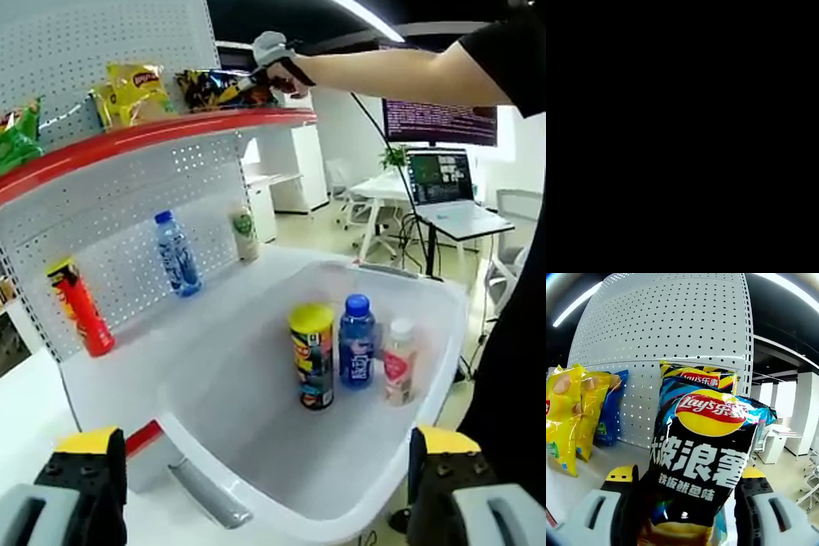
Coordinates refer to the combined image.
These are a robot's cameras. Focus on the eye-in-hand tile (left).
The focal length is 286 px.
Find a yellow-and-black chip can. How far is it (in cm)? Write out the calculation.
Position in the image: (312, 356)
Edge pixels: (293, 356), (333, 356)
Size in the image = 333 − 293 = 40 px
Physical size ≈ 6.4 cm
Depth = focal length × physical size / size in the image = 286 × 6.4 / 40 = 45.8 cm
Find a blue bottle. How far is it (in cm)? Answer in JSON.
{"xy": [357, 341], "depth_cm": 45.9}
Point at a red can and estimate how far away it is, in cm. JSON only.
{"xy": [80, 308], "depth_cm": 46.7}
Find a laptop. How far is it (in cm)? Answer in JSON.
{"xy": [444, 182], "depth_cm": 87.6}
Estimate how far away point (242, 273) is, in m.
0.73
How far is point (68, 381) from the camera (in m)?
0.46
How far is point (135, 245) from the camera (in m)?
0.64
